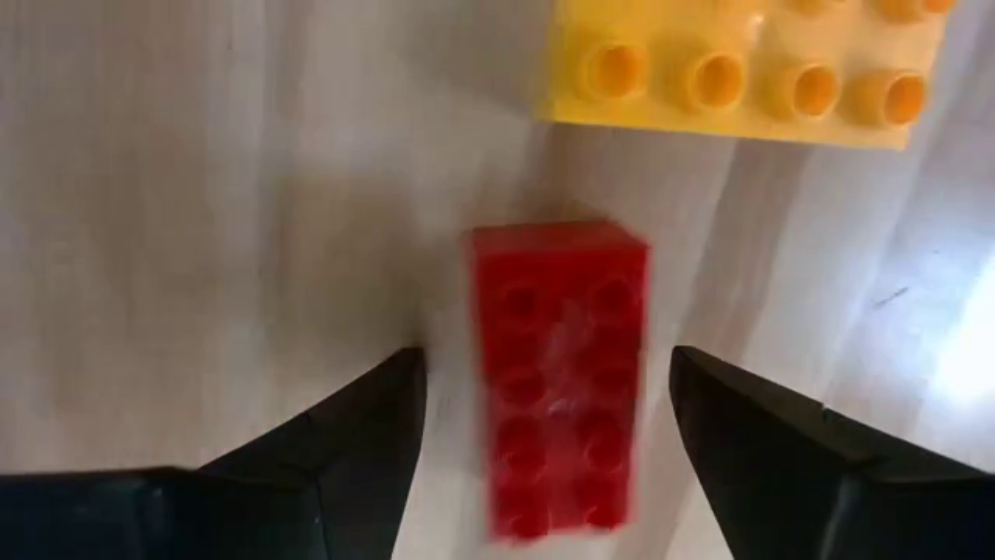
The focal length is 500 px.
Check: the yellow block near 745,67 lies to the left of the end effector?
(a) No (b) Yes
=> a
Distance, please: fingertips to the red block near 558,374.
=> 15 millimeters.
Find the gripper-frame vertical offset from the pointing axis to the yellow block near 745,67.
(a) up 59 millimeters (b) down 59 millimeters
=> a
